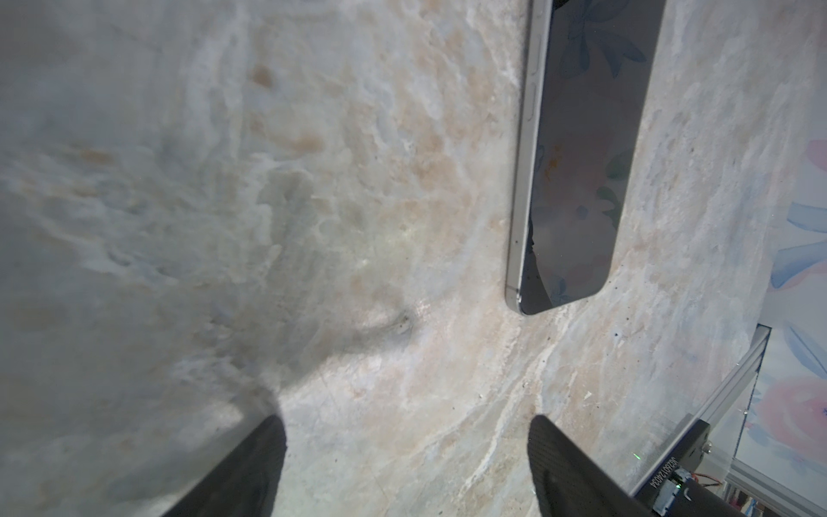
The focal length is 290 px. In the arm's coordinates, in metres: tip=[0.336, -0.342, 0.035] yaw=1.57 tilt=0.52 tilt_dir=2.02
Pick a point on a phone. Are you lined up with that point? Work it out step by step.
Phone: at (592, 40)
Where the gripper would land: (377, 391)
Gap right in the picture ~ 0.087 m
Gap up in the picture ~ 0.124 m
Picture right, in the arm's axes = (cos(yaw), sin(yaw)) = (cos(1.57), sin(1.57)) = (0.001, 1.000)
Picture up, in the arm's axes = (-sin(yaw), cos(yaw)) = (-1.000, 0.001)
Move = gap right * picture right + gap up * picture up = 0.087 * (0.001, 1.000) + 0.124 * (-1.000, 0.001) = (-0.124, 0.087) m
New position = tip + move = (0.336, -0.342) + (-0.124, 0.087) = (0.212, -0.255) m
Length of the move = sqrt((-0.124)**2 + 0.087**2) = 0.151 m
Lined up (within 0.02 m)? 0.151 >= 0.02, so no
